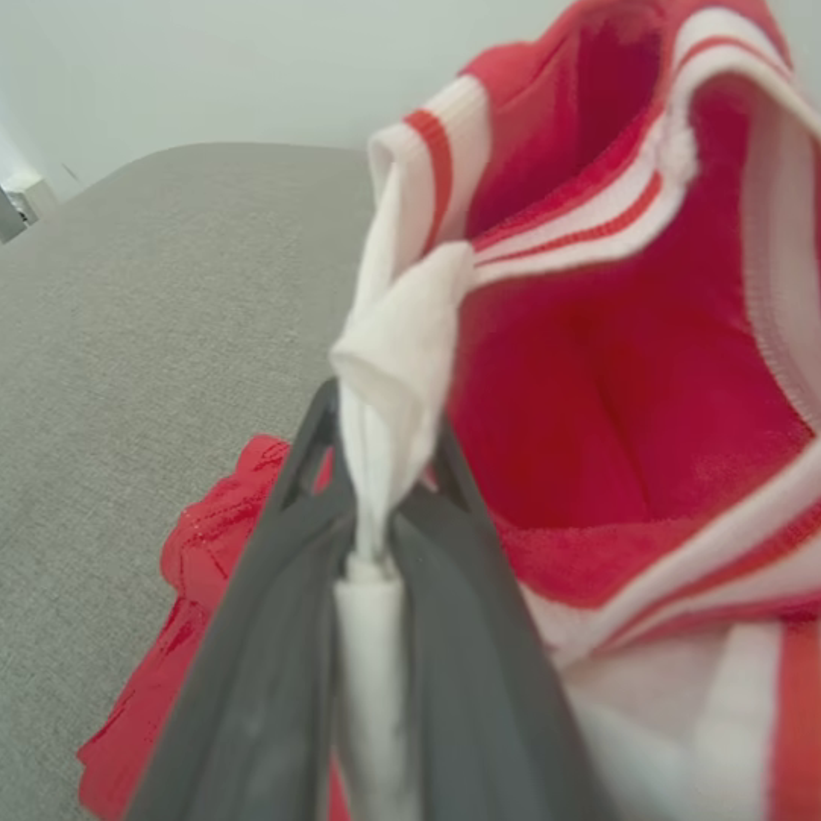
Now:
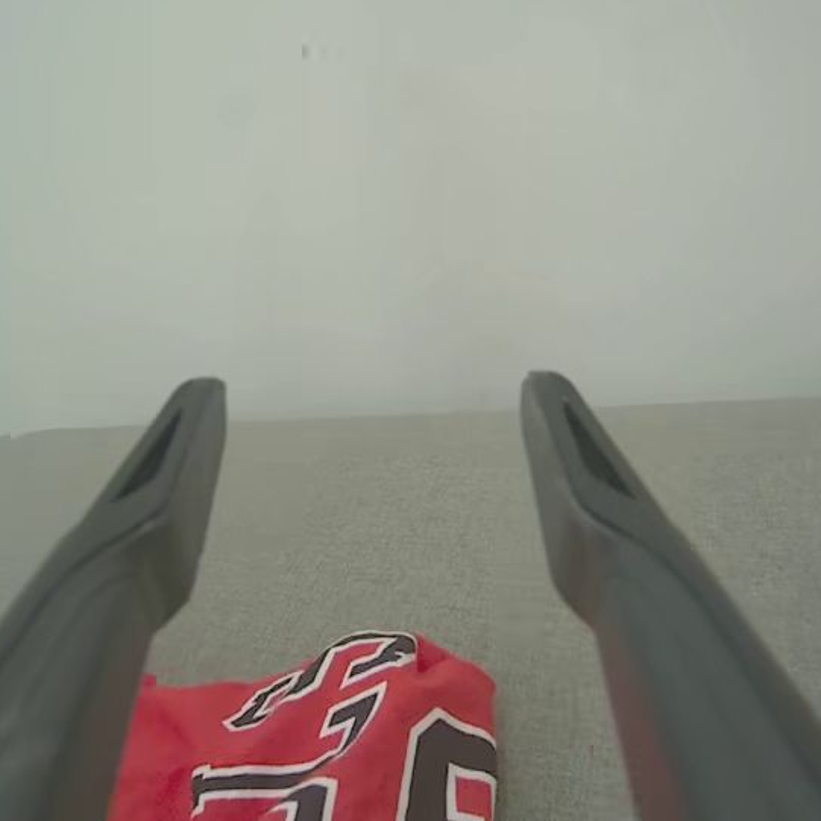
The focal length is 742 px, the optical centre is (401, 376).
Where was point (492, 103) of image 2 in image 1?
out of view
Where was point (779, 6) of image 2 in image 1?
out of view
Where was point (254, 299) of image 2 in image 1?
[475, 0]
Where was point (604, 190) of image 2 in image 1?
out of view
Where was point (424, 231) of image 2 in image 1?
out of view
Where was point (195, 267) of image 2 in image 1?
out of view
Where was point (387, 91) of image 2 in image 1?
out of view
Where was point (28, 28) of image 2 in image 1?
out of view
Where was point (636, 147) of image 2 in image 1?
out of view
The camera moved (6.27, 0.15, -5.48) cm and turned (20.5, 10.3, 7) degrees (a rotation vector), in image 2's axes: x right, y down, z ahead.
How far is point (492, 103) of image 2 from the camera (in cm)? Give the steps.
Same point in image 1: out of view, so can't triangulate
Depth by eye ≈ 56.2 cm
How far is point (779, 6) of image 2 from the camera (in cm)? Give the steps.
Same point in image 1: out of view, so can't triangulate
Depth by eye ≈ 47.7 cm
